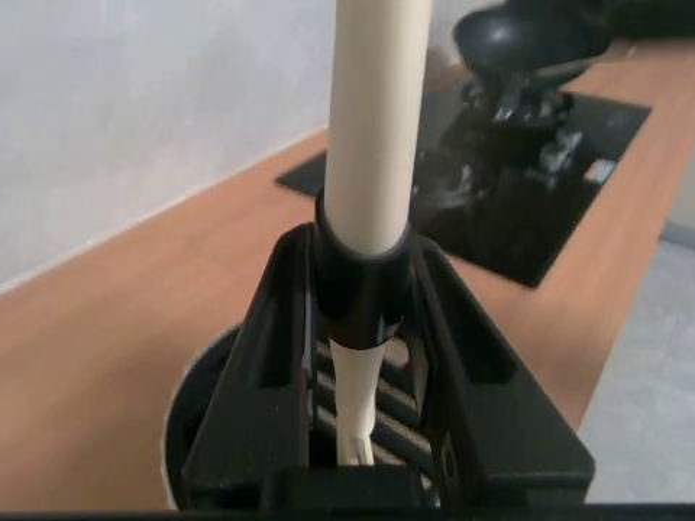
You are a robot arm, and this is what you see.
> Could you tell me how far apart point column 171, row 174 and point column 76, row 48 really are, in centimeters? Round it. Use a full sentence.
The segment joining point column 171, row 174 and point column 76, row 48 has a length of 23 cm.
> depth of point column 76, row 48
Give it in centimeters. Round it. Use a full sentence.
From the lens, point column 76, row 48 is about 54 cm away.
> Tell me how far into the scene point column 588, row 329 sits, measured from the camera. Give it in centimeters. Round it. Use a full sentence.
Measured from the camera, point column 588, row 329 is 42 cm away.
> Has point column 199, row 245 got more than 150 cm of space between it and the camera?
no
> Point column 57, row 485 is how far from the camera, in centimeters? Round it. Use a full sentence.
The distance between the lens and point column 57, row 485 is 36 cm.
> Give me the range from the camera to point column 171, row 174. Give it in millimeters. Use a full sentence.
The depth of point column 171, row 174 is 730 mm.
